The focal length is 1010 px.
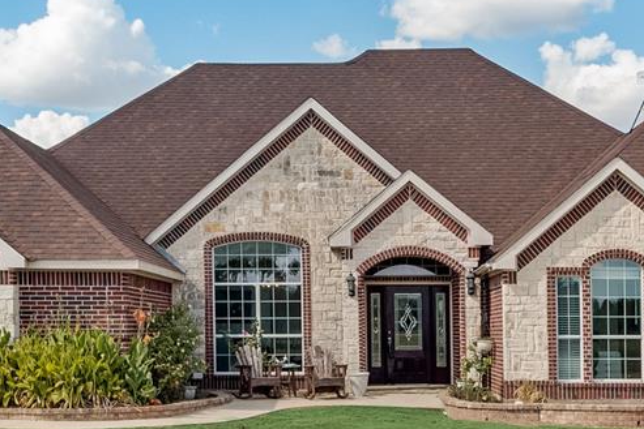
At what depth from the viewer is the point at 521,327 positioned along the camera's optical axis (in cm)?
1938

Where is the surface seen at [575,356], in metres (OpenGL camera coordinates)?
(4.93, -2.76, -19.35)

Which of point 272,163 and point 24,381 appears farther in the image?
point 272,163

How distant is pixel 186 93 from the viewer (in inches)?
1105

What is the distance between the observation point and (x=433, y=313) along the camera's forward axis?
24.3 m

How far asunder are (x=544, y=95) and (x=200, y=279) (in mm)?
11015

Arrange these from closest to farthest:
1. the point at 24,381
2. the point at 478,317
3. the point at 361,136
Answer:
1. the point at 24,381
2. the point at 478,317
3. the point at 361,136

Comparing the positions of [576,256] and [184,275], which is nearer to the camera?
[576,256]

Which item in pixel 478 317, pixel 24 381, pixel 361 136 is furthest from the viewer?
pixel 361 136

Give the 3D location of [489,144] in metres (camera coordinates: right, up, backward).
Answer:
(4.34, 1.82, -26.34)

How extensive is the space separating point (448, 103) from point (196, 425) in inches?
544

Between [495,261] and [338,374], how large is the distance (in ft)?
15.8

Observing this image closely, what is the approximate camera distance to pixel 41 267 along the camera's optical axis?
19.8m

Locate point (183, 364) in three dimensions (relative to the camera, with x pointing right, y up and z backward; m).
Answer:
(-2.84, -3.08, -20.64)

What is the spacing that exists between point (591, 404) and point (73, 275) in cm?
1015

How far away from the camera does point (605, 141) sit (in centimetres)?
2613

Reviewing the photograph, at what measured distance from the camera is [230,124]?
27000 millimetres

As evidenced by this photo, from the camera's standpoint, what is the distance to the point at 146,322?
20144 mm

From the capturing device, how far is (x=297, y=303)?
23.1 metres

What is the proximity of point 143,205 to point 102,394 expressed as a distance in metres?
7.61

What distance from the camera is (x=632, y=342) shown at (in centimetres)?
1937

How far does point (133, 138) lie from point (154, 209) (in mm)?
2980

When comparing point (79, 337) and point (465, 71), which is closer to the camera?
point (79, 337)
